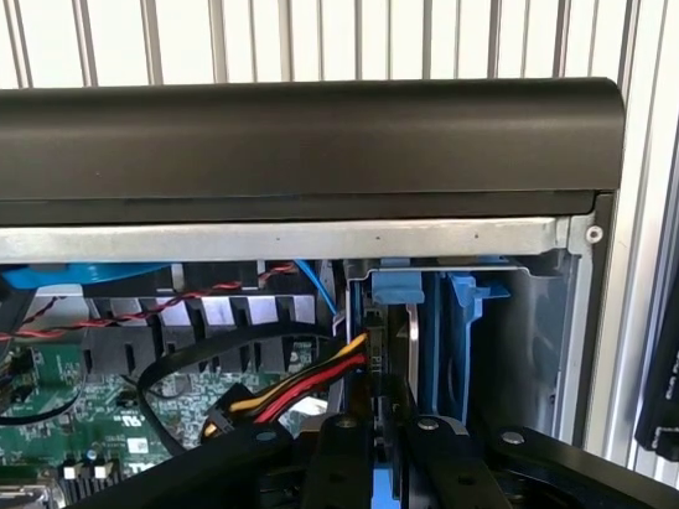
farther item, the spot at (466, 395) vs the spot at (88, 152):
The spot at (466, 395)
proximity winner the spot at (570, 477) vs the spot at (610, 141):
The spot at (570, 477)
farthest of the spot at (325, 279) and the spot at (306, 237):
The spot at (325, 279)
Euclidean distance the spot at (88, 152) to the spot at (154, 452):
26.3 centimetres
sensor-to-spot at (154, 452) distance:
33.0 centimetres
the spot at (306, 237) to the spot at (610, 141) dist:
8.6 centimetres
